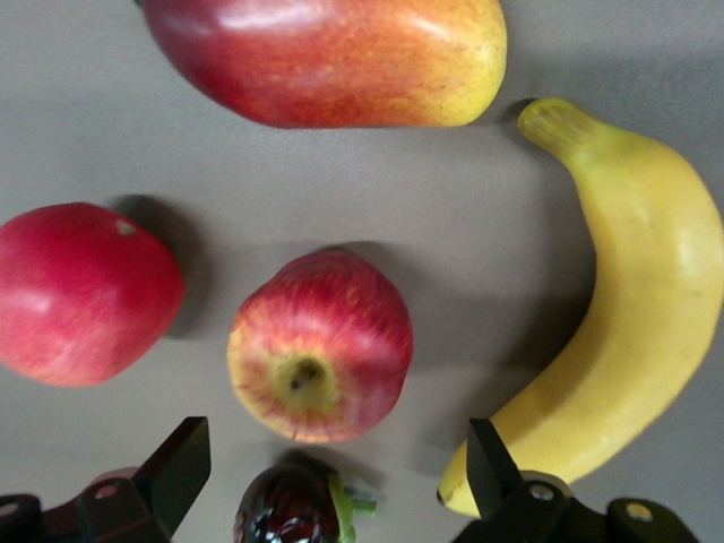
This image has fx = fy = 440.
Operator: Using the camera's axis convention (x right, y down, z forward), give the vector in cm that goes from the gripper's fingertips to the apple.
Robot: (-0.5, -3.9, -1.4)
